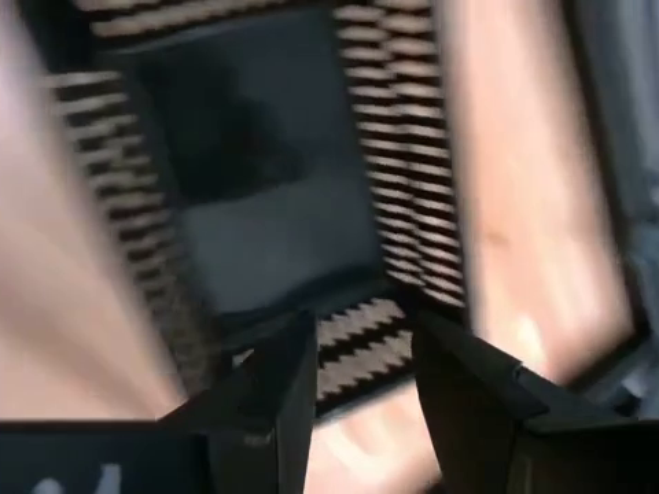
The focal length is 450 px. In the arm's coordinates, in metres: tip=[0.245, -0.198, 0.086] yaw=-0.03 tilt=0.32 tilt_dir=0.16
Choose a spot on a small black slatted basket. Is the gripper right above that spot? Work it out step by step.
Small black slatted basket: at (264, 180)
Going straight down, the gripper lands at: (288, 233)
Gap right in the picture ≈ -0.011 m
Gap up in the picture ≈ 0.024 m
Picture right, in the arm's axes = (cos(yaw), sin(yaw)) = (cos(-0.03), sin(-0.03)) = (1.000, -0.030)
Picture up, in the arm's axes = (-sin(yaw), cos(yaw)) = (0.030, 1.000)
Move = gap right * picture right + gap up * picture up = -0.011 * (1.000, -0.030) + 0.024 * (0.030, 1.000) = (-0.010, 0.024) m
Target = tip + move = (0.245, -0.198) + (-0.010, 0.024) = (0.235, -0.174) m
Length of the move = sqrt((-0.010)^2 + 0.024^2) = 0.026 m
Lined up (within 0.02 m)? 0.026 >= 0.02, so no
